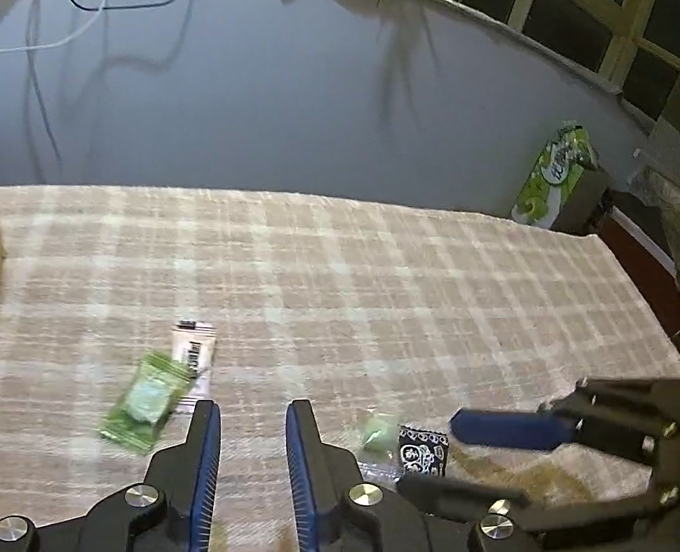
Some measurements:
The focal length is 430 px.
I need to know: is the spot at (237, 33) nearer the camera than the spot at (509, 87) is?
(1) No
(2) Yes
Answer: (2) Yes
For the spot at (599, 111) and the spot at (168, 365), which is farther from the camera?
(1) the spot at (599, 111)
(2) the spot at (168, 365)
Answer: (1) the spot at (599, 111)
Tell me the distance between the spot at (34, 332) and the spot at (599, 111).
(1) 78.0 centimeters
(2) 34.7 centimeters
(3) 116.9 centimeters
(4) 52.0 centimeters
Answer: (3) 116.9 centimeters
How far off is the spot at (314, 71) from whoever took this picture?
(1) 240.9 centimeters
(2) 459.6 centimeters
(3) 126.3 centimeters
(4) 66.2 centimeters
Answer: (4) 66.2 centimeters
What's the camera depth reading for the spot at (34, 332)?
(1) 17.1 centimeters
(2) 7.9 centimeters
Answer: (1) 17.1 centimeters
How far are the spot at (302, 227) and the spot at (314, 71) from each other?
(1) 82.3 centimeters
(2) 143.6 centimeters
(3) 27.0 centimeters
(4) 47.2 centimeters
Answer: (4) 47.2 centimeters
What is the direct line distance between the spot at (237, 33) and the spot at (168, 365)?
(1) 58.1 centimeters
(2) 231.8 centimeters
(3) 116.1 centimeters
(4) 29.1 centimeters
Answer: (1) 58.1 centimeters
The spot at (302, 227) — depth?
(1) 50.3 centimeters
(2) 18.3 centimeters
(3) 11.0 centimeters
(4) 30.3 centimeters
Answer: (4) 30.3 centimeters
